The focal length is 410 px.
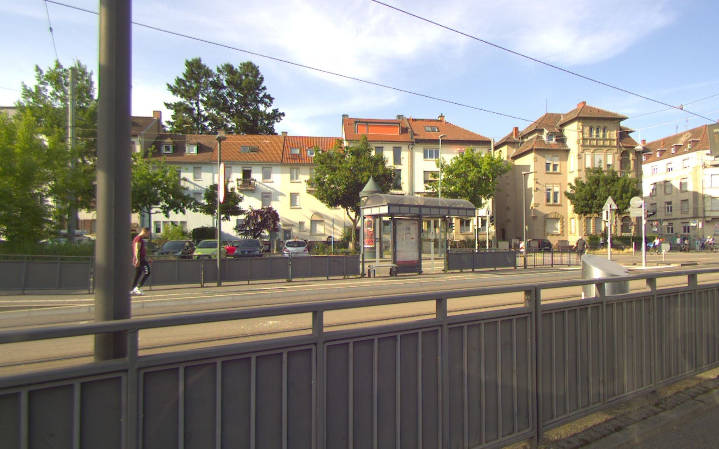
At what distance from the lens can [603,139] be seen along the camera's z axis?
5034 cm

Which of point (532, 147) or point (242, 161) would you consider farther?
point (532, 147)

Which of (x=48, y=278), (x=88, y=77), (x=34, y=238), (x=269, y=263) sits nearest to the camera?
(x=88, y=77)

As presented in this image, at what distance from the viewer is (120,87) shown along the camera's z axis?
1.56m

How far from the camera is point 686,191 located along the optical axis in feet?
207

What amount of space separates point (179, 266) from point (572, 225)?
49515 mm

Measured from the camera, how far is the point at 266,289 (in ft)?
35.0

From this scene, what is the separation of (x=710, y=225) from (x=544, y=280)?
205 ft

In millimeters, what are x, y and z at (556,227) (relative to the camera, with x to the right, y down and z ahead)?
(25091, 414, 51813)

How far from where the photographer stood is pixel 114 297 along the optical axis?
9.31 metres

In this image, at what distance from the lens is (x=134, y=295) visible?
941cm

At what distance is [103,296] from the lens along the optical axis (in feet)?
31.1

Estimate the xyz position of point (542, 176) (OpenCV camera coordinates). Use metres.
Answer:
(23.25, -5.82, 51.59)

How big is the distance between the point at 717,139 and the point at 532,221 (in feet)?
151

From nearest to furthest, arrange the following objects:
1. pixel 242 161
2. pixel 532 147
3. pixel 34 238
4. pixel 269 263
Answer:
pixel 269 263, pixel 34 238, pixel 242 161, pixel 532 147

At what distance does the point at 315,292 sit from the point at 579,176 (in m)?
48.6

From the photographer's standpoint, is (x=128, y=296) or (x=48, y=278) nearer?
(x=128, y=296)

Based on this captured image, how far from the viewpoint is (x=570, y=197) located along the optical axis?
43206mm

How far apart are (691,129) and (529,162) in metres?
37.2

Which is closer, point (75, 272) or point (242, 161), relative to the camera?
point (75, 272)

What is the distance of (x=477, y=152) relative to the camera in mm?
40984

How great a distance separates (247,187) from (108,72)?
4810 centimetres

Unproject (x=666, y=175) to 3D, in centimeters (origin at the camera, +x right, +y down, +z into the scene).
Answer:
(5073, -780, 6707)
